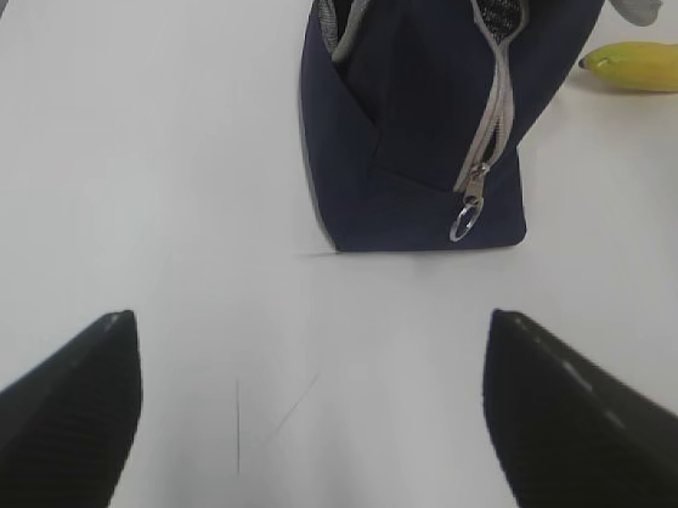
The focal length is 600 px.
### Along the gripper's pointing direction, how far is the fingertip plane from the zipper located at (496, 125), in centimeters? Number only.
20.0

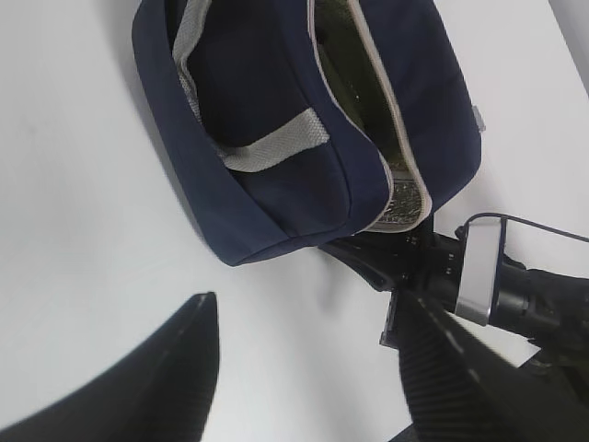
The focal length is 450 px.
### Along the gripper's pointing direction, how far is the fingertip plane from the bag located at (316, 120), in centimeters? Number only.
14.2

